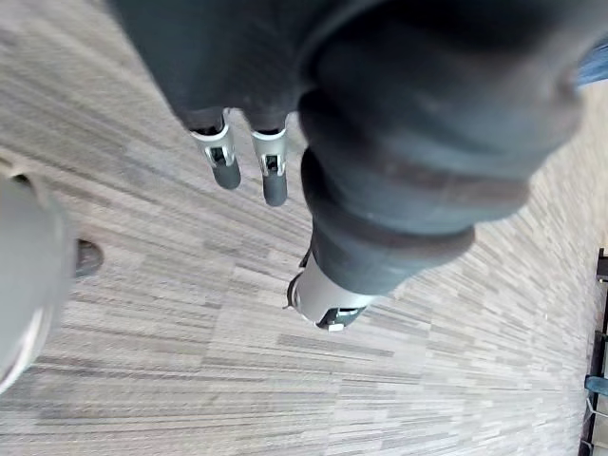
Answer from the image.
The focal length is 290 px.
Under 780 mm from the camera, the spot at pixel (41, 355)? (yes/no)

Yes.

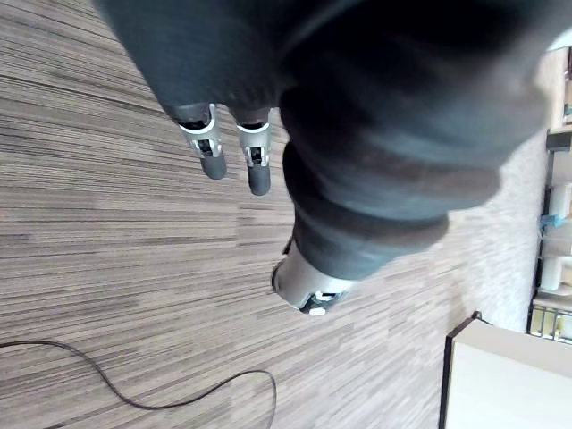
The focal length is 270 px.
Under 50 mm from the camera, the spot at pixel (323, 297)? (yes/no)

No.

